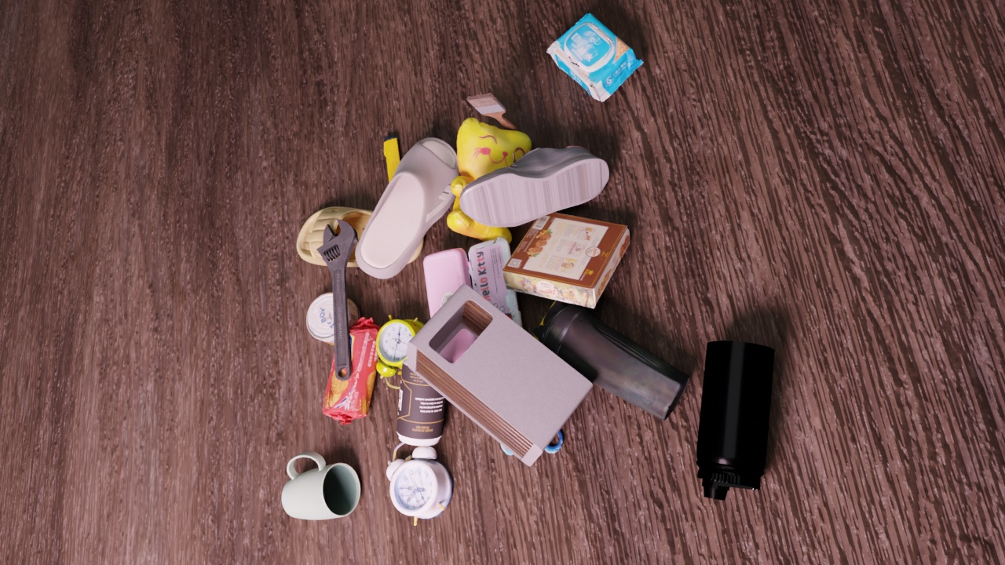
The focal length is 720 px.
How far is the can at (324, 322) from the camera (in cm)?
123.8
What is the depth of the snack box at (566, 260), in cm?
106.9
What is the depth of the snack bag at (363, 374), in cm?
117.9
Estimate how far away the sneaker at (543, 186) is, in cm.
111.2
